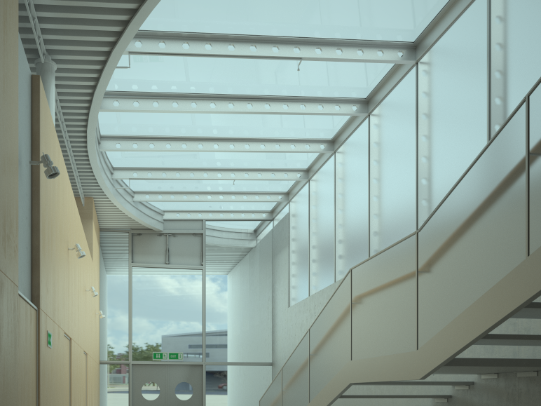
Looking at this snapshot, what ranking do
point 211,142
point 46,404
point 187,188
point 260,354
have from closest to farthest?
point 46,404 < point 211,142 < point 187,188 < point 260,354

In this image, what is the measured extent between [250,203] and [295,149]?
4368mm

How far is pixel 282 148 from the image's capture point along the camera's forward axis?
12.4 meters

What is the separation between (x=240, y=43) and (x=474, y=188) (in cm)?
515

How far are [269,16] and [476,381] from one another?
203 inches

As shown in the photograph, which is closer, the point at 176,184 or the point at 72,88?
the point at 72,88

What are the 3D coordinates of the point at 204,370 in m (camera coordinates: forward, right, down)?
(15.66, -1.77, 4.38)

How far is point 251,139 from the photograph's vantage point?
12279 millimetres

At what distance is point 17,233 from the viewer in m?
4.28

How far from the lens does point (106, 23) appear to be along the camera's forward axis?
740 centimetres

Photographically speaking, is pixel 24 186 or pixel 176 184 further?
pixel 176 184

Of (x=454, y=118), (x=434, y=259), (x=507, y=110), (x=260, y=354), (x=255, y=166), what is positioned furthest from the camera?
(x=260, y=354)

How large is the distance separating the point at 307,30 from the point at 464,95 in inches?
87.8

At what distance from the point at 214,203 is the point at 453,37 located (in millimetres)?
8912

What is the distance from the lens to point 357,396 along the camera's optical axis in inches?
269

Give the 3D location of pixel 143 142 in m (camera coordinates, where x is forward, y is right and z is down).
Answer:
(11.78, -2.35, -1.05)

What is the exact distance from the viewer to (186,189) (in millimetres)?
15051

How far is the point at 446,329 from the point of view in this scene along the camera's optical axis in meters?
4.51

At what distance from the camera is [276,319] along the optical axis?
52.7 ft

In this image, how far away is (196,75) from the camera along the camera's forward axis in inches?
383

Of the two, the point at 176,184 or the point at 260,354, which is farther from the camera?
the point at 260,354

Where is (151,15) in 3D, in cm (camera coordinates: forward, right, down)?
(821, -146, -215)

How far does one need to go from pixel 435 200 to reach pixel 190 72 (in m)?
4.00
